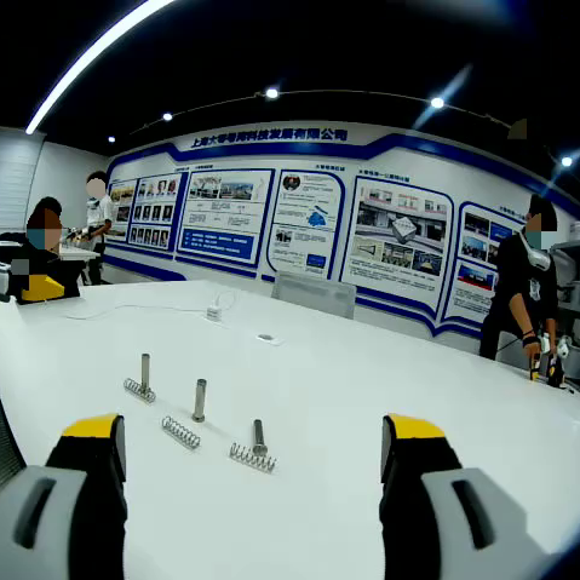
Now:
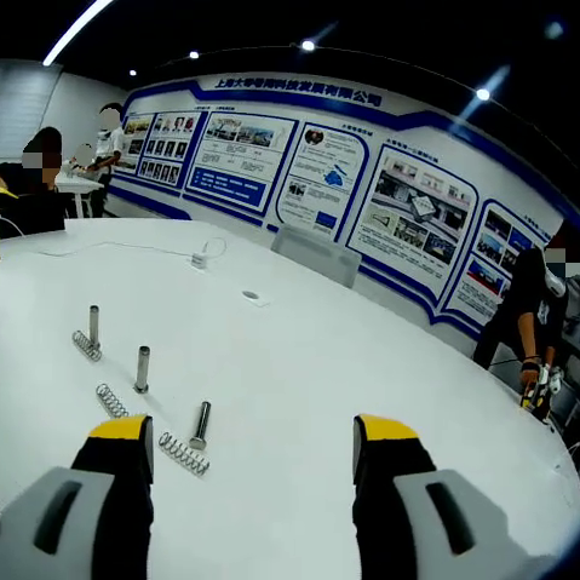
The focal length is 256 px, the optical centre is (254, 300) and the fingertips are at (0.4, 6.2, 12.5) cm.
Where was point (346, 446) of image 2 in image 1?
[377, 446]
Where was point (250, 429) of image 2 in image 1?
[298, 435]
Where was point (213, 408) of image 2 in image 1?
[263, 424]
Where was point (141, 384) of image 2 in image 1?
[198, 414]
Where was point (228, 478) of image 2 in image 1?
[292, 472]
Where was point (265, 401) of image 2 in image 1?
[305, 414]
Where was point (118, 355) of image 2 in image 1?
[170, 395]
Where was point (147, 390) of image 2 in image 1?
[203, 419]
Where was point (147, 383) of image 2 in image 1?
[203, 412]
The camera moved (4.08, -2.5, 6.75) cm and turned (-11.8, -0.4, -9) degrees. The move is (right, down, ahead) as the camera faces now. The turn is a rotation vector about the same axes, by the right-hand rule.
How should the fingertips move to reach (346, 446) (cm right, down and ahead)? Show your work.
In image 1: (377, 446)
Lens distortion: too large to triangulate
Depth by eye ≈ 26.9 cm
Right of the camera ≈ 11.6 cm
Down from the camera ≈ 18.4 cm
Offset = (right, down, depth) − fingertips = (11.6, 18.4, 26.9) − (0.4, 6.2, 12.5) = (11.2, 12.2, 14.4) cm
Between the fingers? no
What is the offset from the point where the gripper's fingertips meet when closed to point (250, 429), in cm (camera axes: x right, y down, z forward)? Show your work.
In image 1: (298, 435)
Lens distortion: too large to triangulate
Depth by eye ≈ 25.9 cm
Right of the camera ≈ -0.5 cm
Down from the camera ≈ 14.4 cm
Offset = (right, down, depth) − fingertips = (-0.5, 14.4, 25.9) − (0.4, 6.2, 12.5) = (-0.9, 8.2, 13.4) cm
Between the fingers? no
